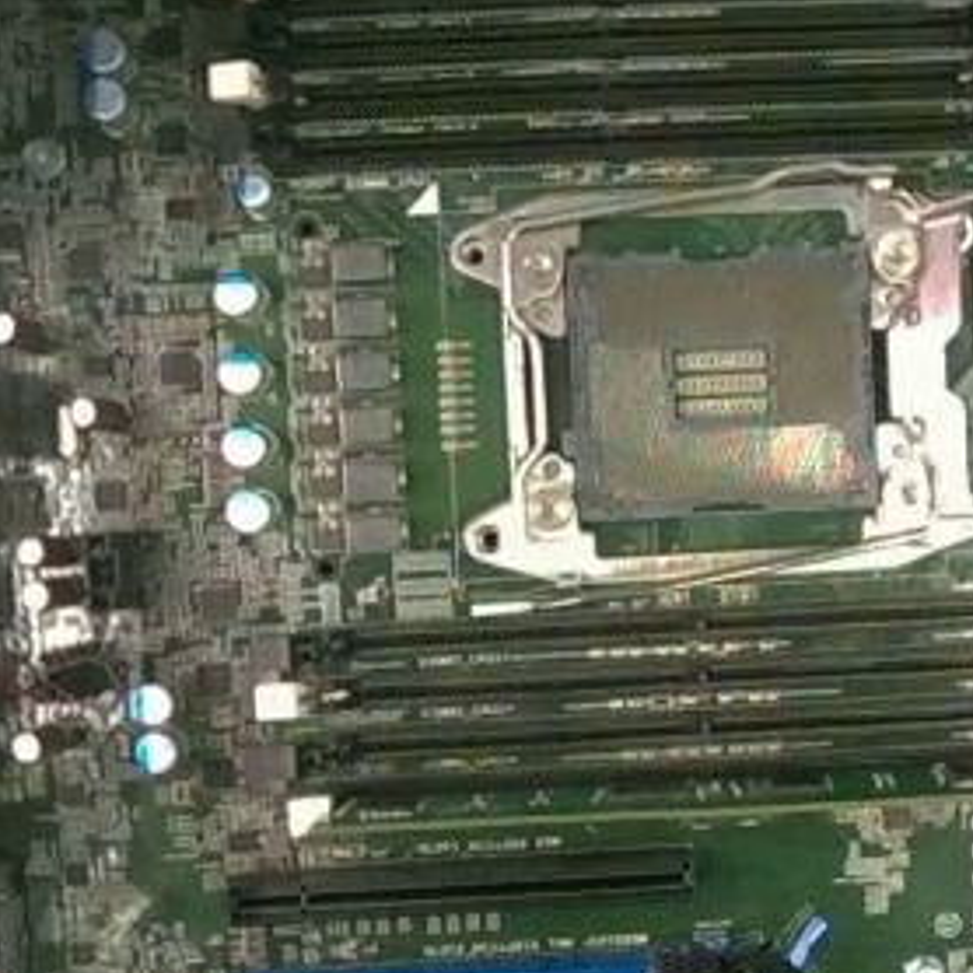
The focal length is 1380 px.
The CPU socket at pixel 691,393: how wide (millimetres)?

about 85 millimetres

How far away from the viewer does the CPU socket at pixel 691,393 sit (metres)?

about 0.269 metres

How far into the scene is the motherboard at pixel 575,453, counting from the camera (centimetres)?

about 26.8 centimetres

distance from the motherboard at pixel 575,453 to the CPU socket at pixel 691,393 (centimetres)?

about 2.5 centimetres

